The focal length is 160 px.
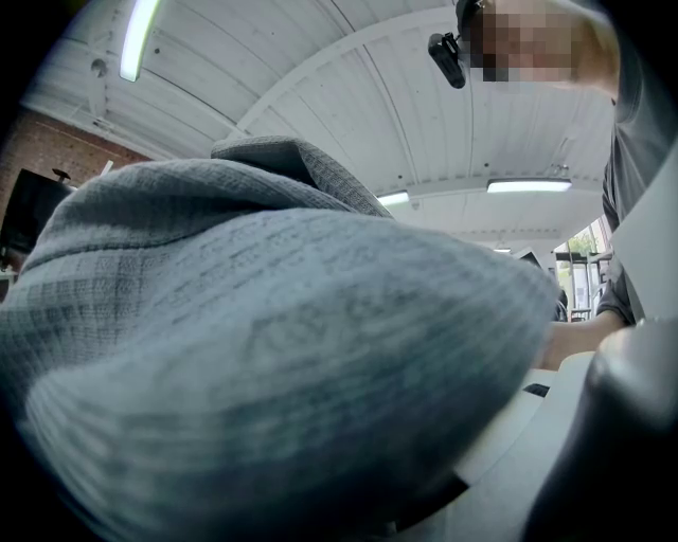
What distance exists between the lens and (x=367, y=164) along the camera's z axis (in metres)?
1.833

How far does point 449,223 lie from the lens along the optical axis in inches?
115.31

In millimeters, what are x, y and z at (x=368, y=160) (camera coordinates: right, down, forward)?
(332, -1375, 1761)

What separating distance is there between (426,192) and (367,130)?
1.120 meters

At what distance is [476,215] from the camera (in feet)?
7.951

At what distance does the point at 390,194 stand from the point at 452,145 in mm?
944

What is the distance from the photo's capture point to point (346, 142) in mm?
1534

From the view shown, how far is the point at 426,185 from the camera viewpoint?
6.317ft

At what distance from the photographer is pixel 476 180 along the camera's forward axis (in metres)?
1.577

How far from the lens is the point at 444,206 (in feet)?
7.973

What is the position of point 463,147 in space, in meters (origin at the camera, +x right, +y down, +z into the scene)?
(1.357, -1.366, 1.258)

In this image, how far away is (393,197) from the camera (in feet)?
6.209

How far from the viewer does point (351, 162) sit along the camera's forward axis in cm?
183.4

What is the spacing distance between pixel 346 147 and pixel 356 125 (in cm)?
31.5

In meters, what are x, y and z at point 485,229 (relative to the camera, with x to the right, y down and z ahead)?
(3.185, -0.903, 2.774)
